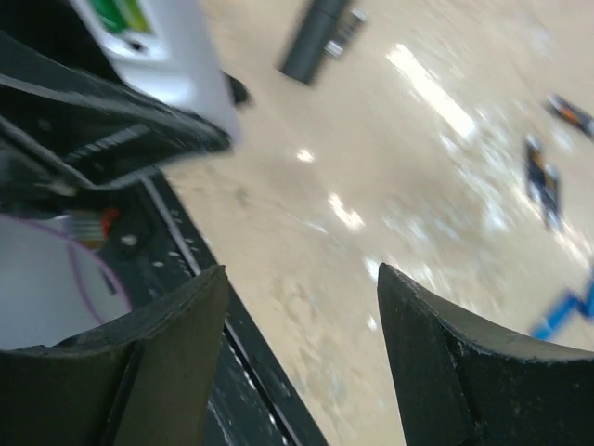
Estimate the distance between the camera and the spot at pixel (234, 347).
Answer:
The z-distance from the camera to the spot at pixel (234, 347) is 39.3cm.
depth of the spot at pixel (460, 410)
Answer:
The camera depth at the spot at pixel (460, 410) is 7.0cm.
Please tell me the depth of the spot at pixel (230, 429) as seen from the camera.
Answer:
The spot at pixel (230, 429) has a depth from the camera of 39.0cm.
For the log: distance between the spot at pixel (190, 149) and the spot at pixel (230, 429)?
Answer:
The distance from the spot at pixel (190, 149) to the spot at pixel (230, 429) is 33.8cm.
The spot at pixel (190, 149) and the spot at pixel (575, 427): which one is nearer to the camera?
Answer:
Comparing how far the spot at pixel (190, 149) and the spot at pixel (575, 427) are from the camera, the nearer is the spot at pixel (575, 427).
